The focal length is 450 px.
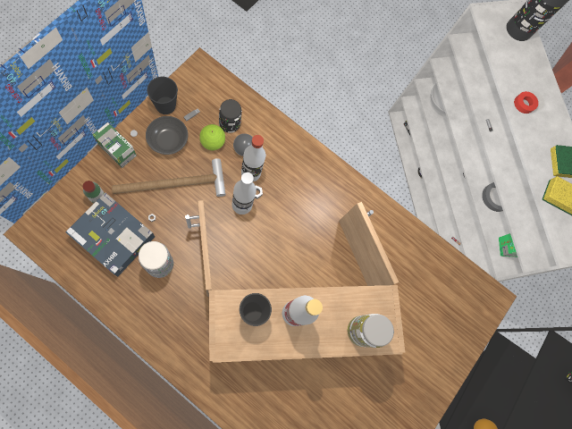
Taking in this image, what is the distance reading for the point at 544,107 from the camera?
1.45 m

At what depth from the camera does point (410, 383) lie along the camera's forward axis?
4.132 feet

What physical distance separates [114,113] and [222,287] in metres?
0.98

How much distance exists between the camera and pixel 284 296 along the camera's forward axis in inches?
42.73

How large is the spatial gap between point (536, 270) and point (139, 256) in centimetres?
115.2

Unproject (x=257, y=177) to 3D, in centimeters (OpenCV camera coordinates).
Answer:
(-8.5, -10.9, 132.6)

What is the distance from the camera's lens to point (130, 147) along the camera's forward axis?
1.25 m

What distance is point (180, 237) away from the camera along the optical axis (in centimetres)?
126.9

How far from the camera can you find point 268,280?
1.27 metres

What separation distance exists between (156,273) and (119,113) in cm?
96.8

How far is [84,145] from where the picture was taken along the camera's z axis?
1768mm

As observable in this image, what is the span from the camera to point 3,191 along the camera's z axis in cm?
152.1

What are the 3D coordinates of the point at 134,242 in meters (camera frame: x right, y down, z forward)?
(-0.409, 0.076, 1.191)

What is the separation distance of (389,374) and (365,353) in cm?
23.2

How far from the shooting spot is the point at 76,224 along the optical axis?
118.0cm

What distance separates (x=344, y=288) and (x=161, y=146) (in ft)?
2.23

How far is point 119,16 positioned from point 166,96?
330 mm

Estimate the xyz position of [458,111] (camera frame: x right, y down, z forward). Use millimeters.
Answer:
(646, -389, 1741)
